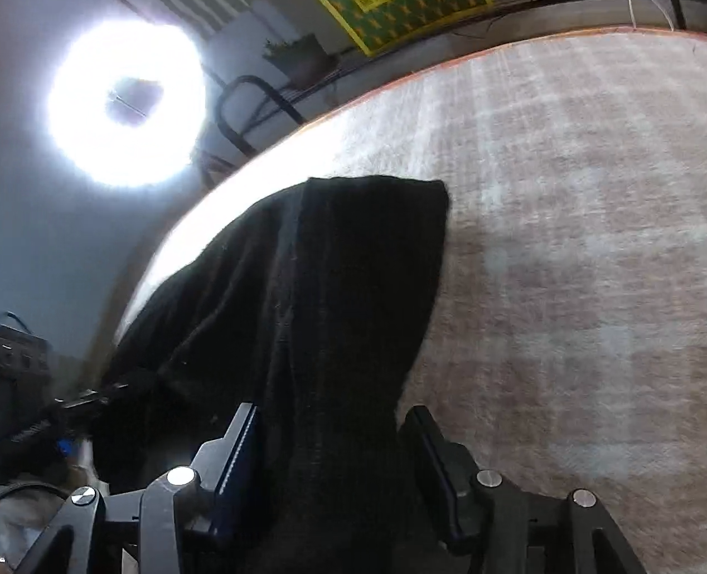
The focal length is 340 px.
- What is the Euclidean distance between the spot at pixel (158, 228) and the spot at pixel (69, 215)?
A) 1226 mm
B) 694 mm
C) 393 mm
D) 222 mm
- B
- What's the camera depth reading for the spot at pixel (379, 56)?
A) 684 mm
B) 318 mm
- A
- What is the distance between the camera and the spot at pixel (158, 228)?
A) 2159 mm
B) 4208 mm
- A
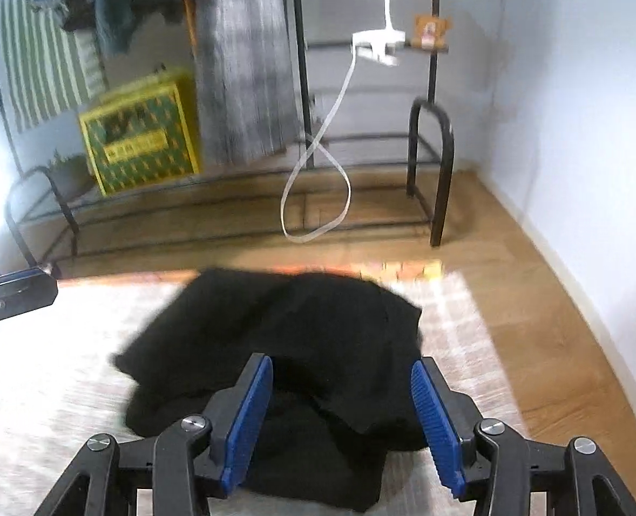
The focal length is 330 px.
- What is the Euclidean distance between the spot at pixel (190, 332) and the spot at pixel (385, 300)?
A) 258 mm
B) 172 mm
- B
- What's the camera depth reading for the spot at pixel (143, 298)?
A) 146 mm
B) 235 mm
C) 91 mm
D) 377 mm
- D
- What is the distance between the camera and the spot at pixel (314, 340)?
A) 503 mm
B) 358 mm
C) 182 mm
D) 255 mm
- D
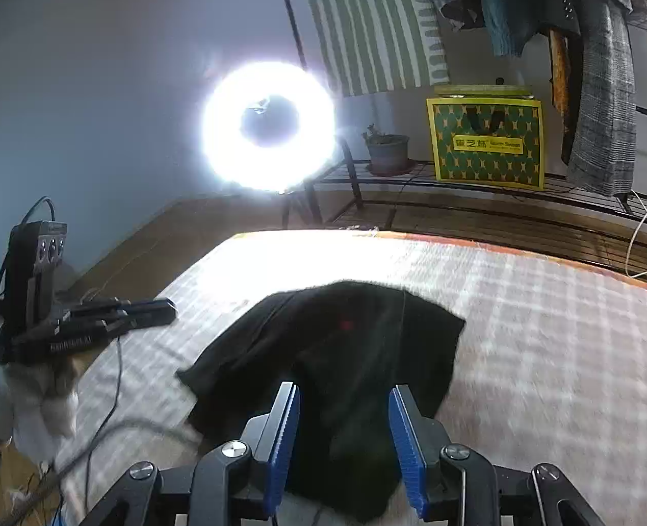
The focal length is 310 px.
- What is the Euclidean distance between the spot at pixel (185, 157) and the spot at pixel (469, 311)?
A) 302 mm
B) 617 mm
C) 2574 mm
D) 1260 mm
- C
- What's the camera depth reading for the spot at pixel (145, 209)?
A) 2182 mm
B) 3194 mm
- A
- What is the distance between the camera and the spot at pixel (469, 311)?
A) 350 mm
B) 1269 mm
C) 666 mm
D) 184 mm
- A
